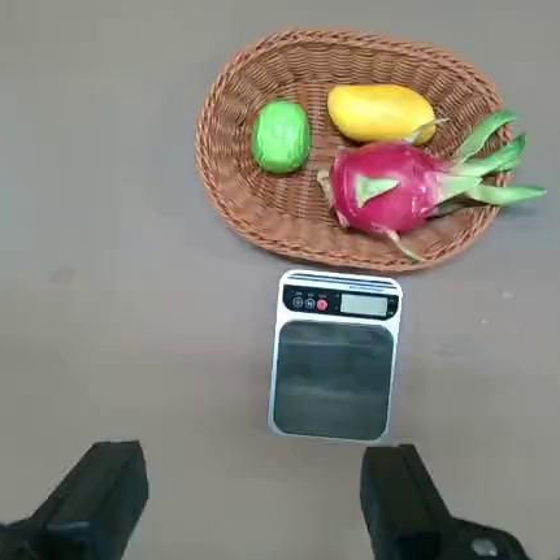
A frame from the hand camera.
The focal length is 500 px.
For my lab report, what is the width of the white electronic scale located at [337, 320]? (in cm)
14.5 cm.
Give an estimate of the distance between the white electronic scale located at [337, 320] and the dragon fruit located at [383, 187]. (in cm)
18.4 cm.
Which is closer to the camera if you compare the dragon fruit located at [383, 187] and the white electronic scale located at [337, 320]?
The dragon fruit.
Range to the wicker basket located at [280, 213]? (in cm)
60.6 cm.
